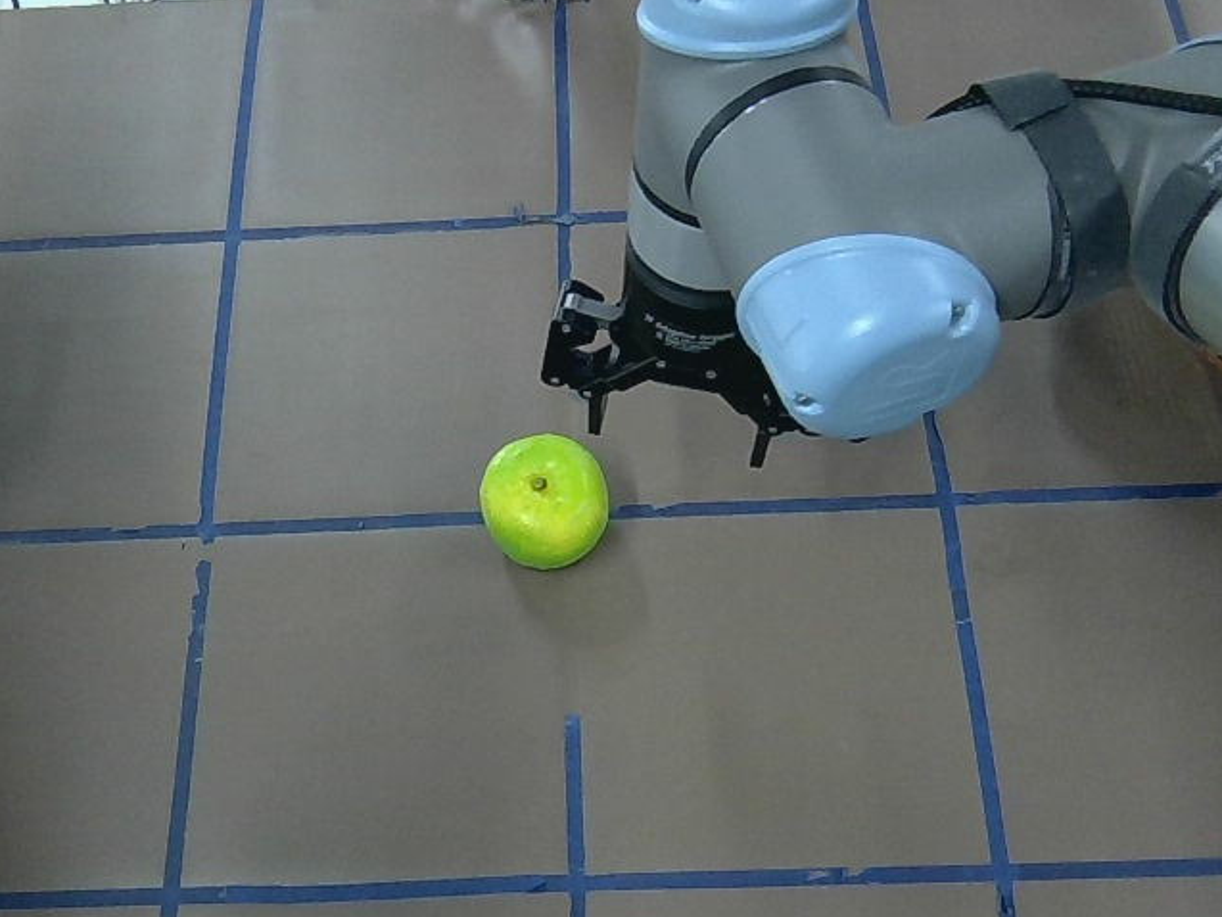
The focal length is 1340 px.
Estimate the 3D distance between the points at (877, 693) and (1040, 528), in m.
0.16
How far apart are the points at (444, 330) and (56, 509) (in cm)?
29.1
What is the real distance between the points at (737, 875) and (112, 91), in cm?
76.3
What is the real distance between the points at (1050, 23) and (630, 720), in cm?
64.6
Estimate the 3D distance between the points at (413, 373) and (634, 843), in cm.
36.0
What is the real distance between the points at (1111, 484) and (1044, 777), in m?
0.20
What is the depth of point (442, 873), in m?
0.79
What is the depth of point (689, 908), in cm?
77.5
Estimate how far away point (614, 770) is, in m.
0.81
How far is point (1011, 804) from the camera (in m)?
0.80
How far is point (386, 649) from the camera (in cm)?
85.5
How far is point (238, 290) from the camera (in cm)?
97.9
